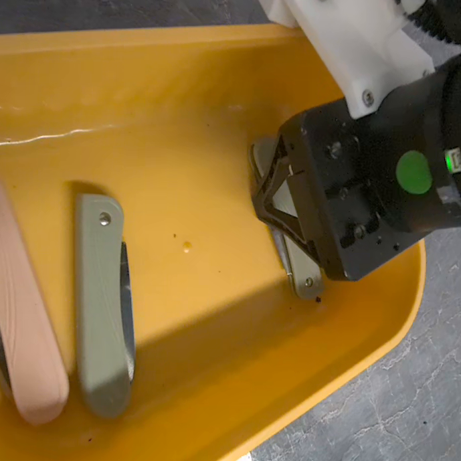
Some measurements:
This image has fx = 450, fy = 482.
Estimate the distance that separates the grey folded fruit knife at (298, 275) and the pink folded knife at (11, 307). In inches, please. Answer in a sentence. The segment joining the grey folded fruit knife at (298, 275) and the pink folded knife at (11, 307) has a length of 6.4 inches.
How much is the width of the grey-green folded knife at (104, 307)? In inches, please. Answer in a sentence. The breadth of the grey-green folded knife at (104, 307) is about 1.0 inches.
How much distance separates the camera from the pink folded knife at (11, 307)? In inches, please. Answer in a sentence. The photo places the pink folded knife at (11, 307) at a depth of 7.5 inches.
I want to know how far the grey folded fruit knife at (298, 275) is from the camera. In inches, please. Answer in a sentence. From the viewpoint of this photo, the grey folded fruit knife at (298, 275) is 11.3 inches away.
